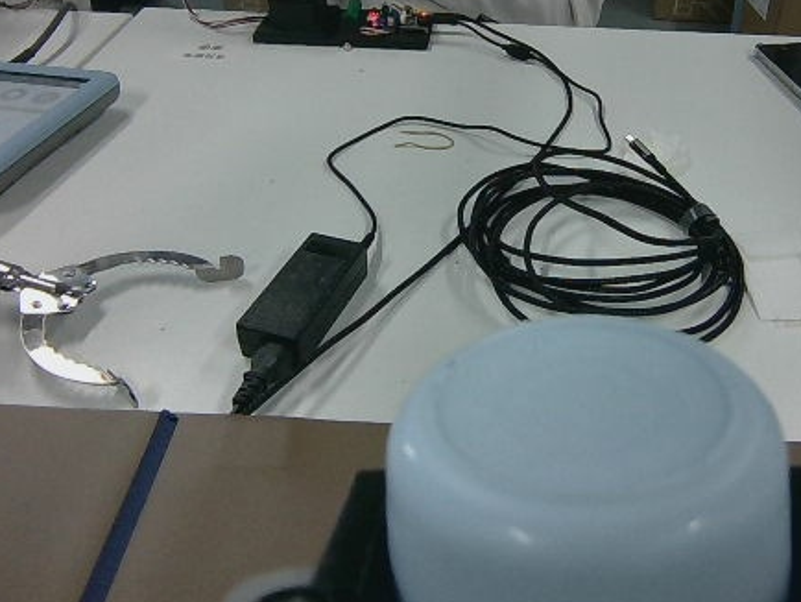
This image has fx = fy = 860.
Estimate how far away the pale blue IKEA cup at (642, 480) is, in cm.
12.0
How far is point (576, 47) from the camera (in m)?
0.993
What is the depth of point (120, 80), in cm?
88.5
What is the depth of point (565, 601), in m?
0.102
